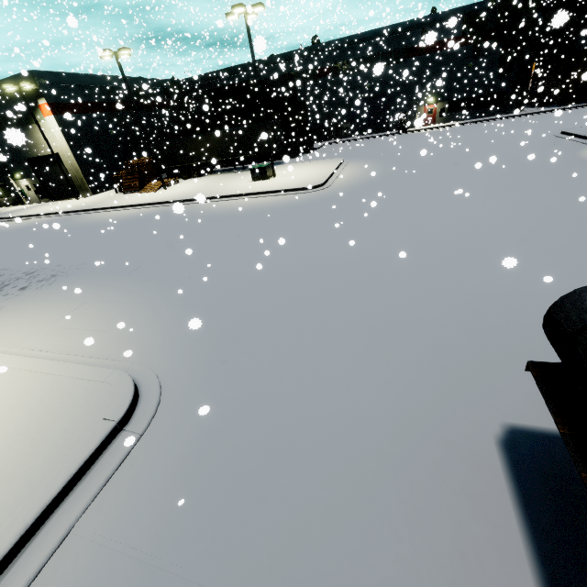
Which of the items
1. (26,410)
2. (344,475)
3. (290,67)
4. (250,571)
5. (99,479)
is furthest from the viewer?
(290,67)

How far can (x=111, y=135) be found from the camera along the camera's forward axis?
33.6 m

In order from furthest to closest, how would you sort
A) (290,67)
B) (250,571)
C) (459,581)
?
(290,67), (250,571), (459,581)

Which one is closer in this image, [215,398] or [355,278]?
[215,398]

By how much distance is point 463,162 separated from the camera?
18328 millimetres

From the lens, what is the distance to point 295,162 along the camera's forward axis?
3030 centimetres

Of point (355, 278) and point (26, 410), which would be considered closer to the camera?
point (26, 410)

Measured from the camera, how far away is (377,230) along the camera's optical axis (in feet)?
36.3

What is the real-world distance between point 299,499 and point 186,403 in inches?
106

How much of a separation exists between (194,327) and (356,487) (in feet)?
9.49

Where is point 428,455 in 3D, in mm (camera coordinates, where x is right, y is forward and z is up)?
(1829, 3969, -2189)

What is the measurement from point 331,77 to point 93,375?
44.6 meters

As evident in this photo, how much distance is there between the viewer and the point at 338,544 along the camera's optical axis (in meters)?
3.31

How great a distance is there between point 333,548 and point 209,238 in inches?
481

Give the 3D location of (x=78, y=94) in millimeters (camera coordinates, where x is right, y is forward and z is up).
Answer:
(-21984, 30000, 20297)

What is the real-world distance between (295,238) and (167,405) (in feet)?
26.0

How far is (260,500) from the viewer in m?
3.81

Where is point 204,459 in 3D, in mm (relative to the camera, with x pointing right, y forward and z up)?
(-1333, 4422, -2494)

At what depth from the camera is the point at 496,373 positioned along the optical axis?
4879mm

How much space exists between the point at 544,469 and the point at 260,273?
7.72 meters

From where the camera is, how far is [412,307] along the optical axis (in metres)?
6.75

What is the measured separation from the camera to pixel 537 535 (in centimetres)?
311

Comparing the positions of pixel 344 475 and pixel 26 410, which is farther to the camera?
pixel 26 410
